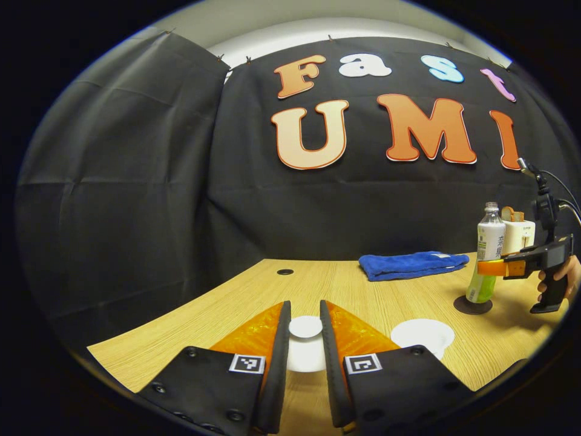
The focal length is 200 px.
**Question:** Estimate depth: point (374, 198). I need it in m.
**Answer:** around 0.648 metres

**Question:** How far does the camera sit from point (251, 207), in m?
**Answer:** around 0.817 metres

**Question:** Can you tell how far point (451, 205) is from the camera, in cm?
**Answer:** around 53.0 centimetres

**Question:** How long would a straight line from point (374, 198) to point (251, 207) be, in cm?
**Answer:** around 49.9 centimetres

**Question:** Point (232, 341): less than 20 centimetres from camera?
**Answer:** yes

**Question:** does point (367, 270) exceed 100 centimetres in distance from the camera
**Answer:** no

